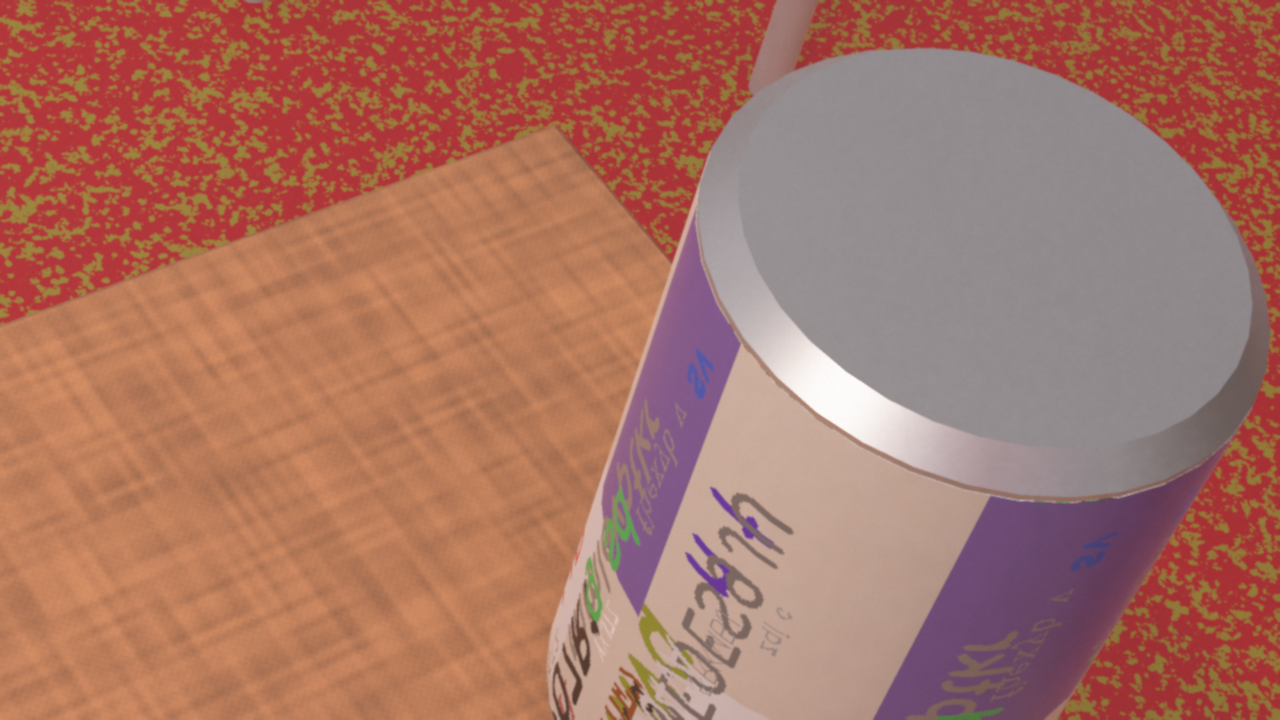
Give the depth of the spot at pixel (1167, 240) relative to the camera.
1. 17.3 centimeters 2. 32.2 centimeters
2.
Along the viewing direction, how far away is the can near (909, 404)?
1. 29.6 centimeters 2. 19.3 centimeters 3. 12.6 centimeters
1.
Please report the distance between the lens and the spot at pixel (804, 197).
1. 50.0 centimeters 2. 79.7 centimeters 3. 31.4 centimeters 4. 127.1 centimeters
3.
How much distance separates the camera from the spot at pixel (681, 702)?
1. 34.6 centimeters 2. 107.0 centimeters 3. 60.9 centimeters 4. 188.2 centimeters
1.
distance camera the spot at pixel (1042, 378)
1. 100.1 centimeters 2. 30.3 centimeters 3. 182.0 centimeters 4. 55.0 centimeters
2.
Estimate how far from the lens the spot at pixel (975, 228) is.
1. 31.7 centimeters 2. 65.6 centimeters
1.
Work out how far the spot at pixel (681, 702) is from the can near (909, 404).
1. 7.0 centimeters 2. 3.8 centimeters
1.
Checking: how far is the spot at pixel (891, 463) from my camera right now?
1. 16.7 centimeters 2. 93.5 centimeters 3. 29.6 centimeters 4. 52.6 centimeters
3.
